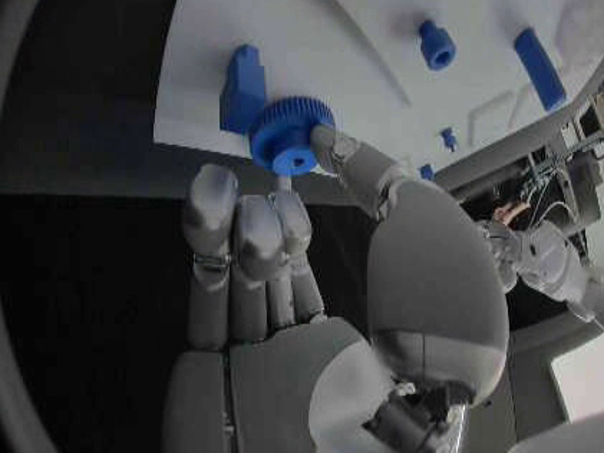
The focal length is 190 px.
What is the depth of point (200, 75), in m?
0.07
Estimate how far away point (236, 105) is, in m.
0.07
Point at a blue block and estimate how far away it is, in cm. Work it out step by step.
Pixel: (243, 98)
Edges: (243, 45), (243, 134)
Apparent span = 134 - 45 = 89 px
Actual span ≈ 3.2 cm
Depth = focal length × actual span / apparent span = 190 × 3.2 / 89 = 6.8 cm
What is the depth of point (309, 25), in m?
0.07
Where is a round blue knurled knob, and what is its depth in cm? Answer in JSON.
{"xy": [439, 48], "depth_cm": 5.7}
